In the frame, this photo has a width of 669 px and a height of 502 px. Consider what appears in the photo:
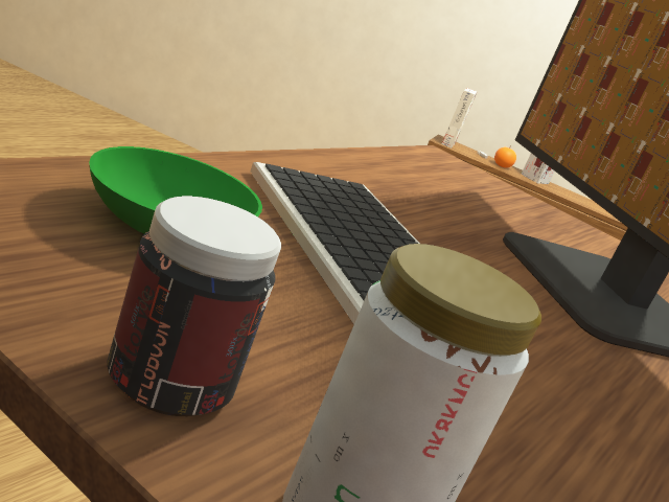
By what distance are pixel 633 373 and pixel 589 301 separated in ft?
0.366

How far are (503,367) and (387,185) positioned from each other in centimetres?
62.7

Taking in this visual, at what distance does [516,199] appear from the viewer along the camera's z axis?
3.508ft

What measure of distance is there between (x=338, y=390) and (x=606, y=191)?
24.01 inches

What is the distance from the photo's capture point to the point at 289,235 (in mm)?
654

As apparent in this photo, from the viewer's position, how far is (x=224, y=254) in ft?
1.139

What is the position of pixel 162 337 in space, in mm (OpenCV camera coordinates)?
(-81, 41, 360)

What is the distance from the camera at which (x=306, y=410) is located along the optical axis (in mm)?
430

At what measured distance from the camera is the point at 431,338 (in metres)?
0.283

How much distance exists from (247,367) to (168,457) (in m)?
0.099

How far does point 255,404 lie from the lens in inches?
16.45

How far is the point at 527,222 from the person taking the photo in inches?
38.40

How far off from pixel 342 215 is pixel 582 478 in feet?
1.046

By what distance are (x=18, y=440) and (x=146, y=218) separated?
3.686 feet

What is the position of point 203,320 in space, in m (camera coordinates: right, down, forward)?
(-0.061, 0.032, 0.356)

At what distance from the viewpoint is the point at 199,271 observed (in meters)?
0.349

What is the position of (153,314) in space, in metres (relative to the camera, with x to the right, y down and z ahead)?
(-0.085, 0.030, 0.359)

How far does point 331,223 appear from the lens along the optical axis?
0.669m
